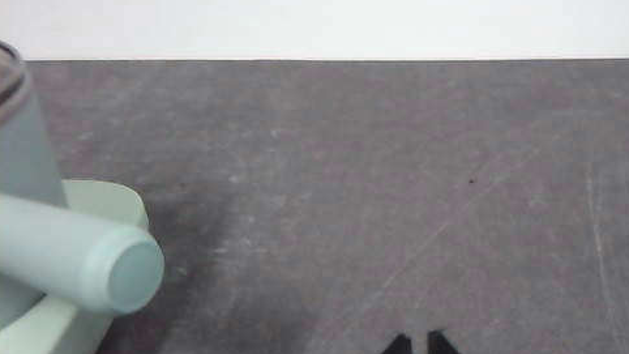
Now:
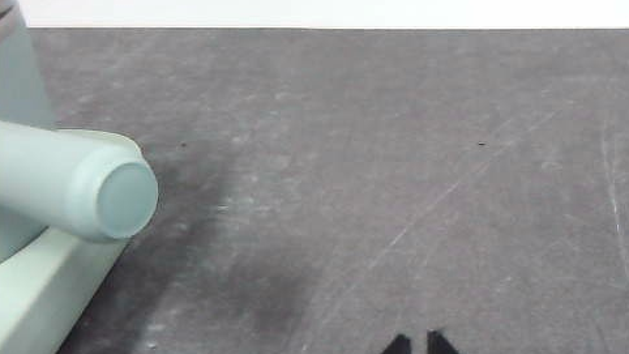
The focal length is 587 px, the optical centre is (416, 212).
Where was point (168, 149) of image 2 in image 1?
[168, 190]
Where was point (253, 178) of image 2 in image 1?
[250, 219]
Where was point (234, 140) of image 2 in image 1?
[231, 179]
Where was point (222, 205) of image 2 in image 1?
[220, 248]
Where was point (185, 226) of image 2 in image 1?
[185, 270]
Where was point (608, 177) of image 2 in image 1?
[593, 215]
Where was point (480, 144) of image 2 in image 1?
[470, 181]
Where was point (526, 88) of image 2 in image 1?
[515, 122]
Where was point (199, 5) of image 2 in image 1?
[195, 39]
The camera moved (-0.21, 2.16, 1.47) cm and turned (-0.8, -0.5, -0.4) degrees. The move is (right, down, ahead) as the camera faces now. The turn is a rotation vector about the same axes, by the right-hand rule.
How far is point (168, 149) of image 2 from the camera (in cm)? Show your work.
In image 1: (168, 190)
Lens distortion: small
Without the rotation = (168, 190) rotated by (0.8, 0.5, 0.4) degrees = (174, 180)
Shift in y = 180 − 149 = 31 px
Pixels from centre = 180 − 212 = -32 px
Depth = (focal length × move down − pixels from centre × move ahead) ÷ shift = (587 × 2.16 − (-32) × 1.47) ÷ 31 = (1267.92 − (-47.04)) ÷ 31 = 1314.96 ÷ 31 = 42.4 cm
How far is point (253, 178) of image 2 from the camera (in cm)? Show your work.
In image 1: (250, 219)
Lens distortion: small
Without the rotation = (250, 219) rotated by (0.8, 0.5, 0.4) degrees = (256, 210)
Shift in y = 210 − 178 = 32 px
Pixels from centre = 210 − 212 = -2 px
Depth = (focal length × move down − pixels from centre × move ahead) ÷ shift = (587 × 2.16 − (-2) × 1.47) ÷ 32 = (1267.92 − (-2.94)) ÷ 32 = 1270.86 ÷ 32 = 39.7 cm
